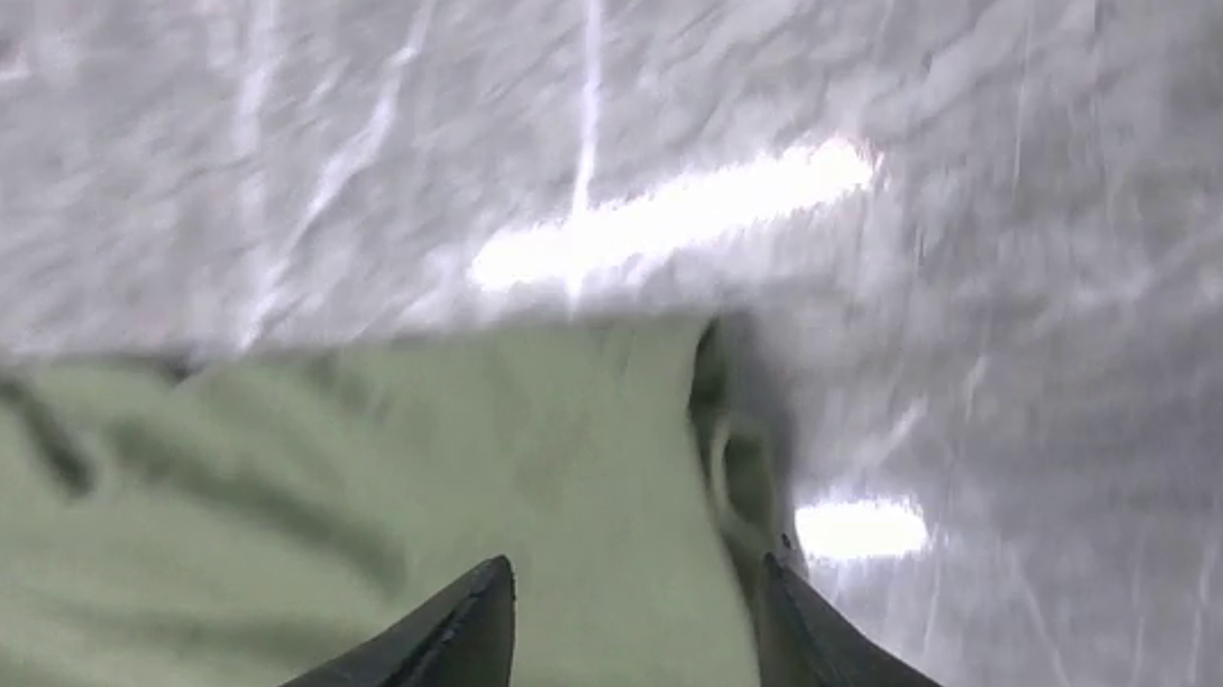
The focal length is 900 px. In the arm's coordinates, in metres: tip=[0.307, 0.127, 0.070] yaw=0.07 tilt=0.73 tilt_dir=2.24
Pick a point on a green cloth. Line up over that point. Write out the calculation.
Green cloth: at (150, 543)
Going straight down, the gripper lands at: (765, 483)
Offset right in the picture ≈ -0.219 m
Offset up in the picture ≈ -0.051 m
Picture right, in the arm's axes = (cos(yaw), sin(yaw)) = (cos(0.07), sin(0.07)) = (0.998, 0.070)
Picture up, in the arm's axes = (-sin(yaw), cos(yaw)) = (-0.070, 0.998)
Move = offset right × picture right + offset up × picture up = -0.219 × (0.998, 0.070) + (-0.051) × (-0.070, 0.998) = (-0.215, -0.066) m
Goal = tip + move = (0.307, 0.127) + (-0.215, -0.066) = (0.092, 0.061) m
Distance to move = √((-0.215)² + (-0.066)²) = 0.225 m
Lined up already (within 0.02 m)? 0.225 ≥ 0.02, so no
